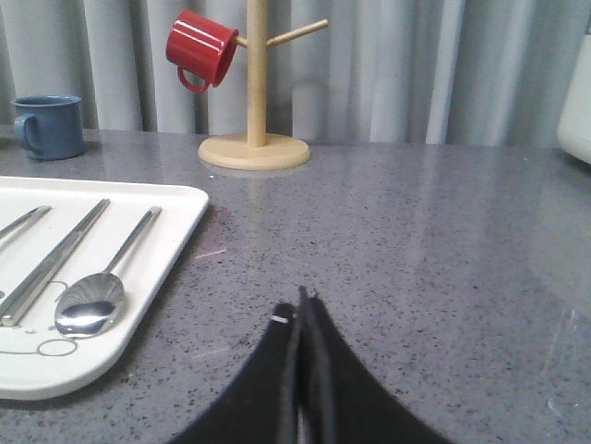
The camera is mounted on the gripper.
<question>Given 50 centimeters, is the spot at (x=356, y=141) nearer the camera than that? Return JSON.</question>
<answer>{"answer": false}</answer>
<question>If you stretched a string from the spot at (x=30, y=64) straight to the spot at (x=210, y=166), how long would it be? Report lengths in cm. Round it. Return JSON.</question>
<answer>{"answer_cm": 34}</answer>
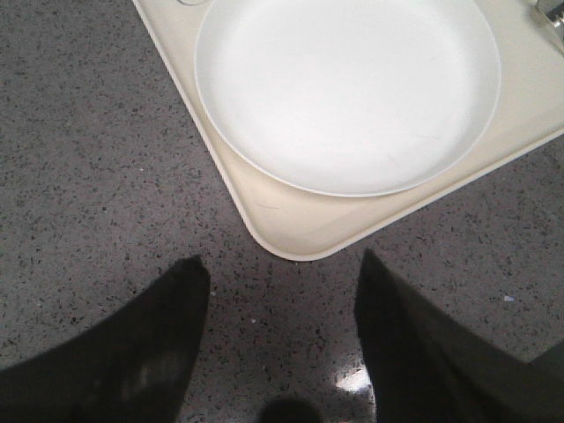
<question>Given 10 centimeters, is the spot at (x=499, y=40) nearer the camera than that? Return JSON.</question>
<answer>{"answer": false}</answer>
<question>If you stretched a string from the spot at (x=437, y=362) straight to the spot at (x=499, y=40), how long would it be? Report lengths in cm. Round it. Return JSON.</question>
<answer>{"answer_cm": 28}</answer>
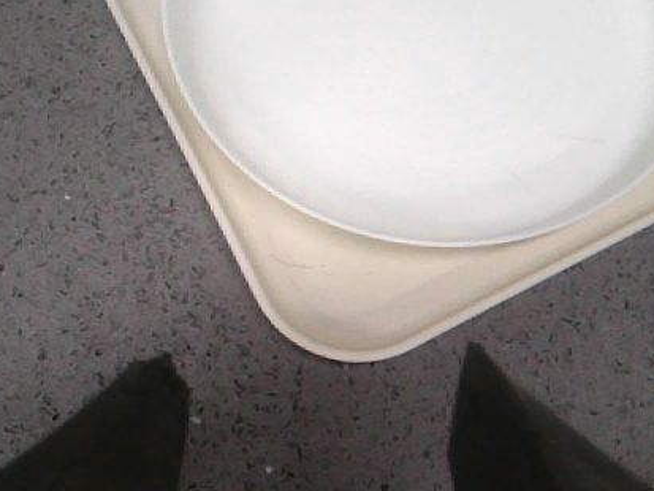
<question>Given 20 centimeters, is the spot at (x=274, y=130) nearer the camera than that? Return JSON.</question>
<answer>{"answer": false}</answer>
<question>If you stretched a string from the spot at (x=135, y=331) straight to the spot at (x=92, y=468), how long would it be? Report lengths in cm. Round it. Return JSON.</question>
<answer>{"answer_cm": 16}</answer>
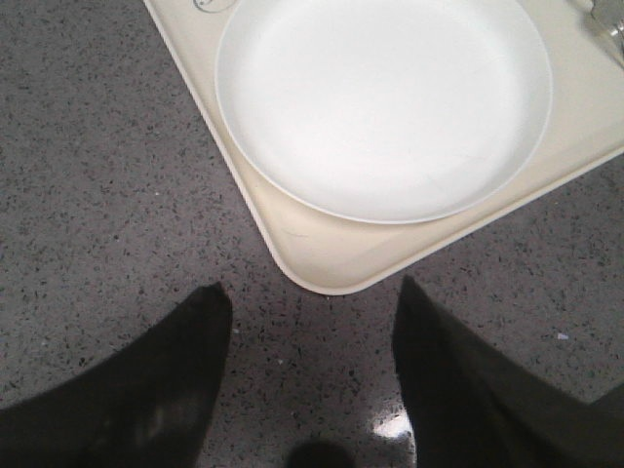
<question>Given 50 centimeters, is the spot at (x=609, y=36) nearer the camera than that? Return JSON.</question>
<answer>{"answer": true}</answer>
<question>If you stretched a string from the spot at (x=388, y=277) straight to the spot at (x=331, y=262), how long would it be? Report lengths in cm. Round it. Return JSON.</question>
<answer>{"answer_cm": 3}</answer>
